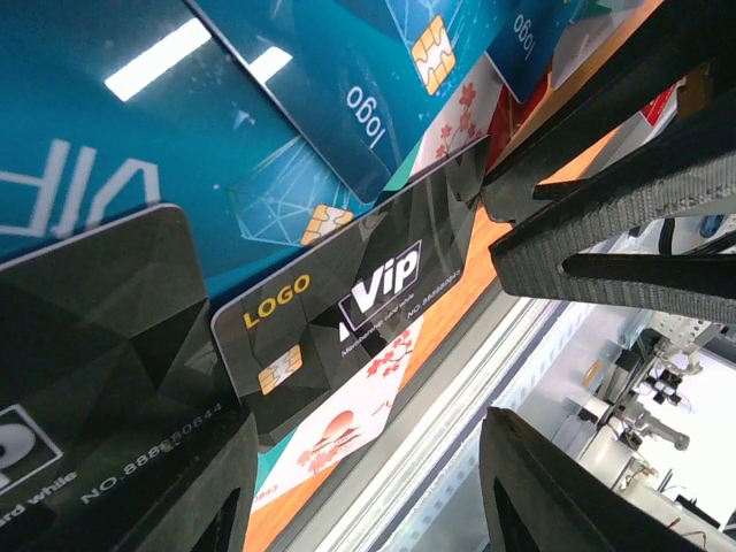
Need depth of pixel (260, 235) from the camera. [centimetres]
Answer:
I'd say 7.4 centimeters.
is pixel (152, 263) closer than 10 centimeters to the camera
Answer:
Yep.
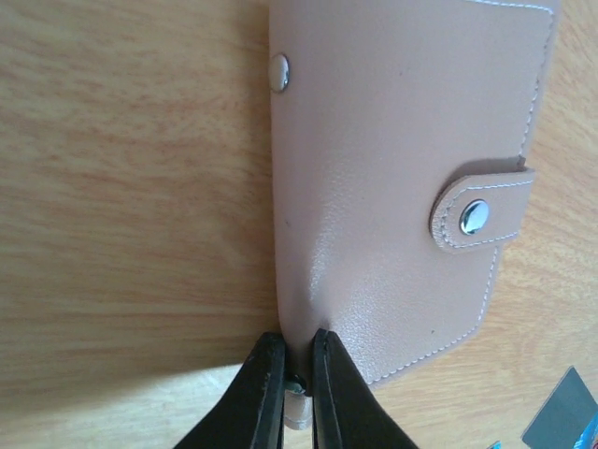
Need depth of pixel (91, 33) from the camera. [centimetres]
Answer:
I'd say 6.0 centimeters.
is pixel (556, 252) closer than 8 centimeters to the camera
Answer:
Nope.
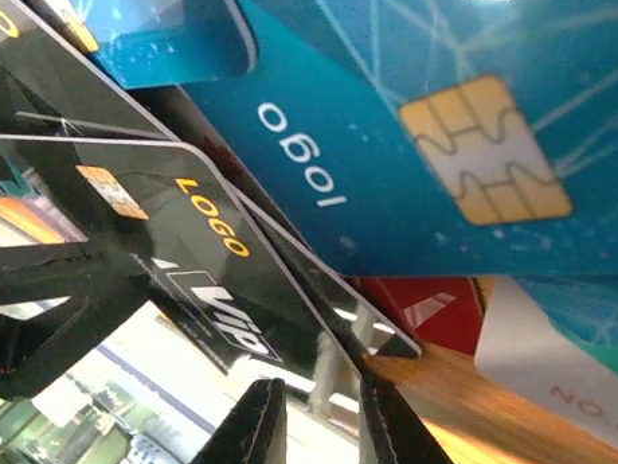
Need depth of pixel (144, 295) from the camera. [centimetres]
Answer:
I'd say 12.6 centimeters.
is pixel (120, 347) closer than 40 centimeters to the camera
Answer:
Yep.
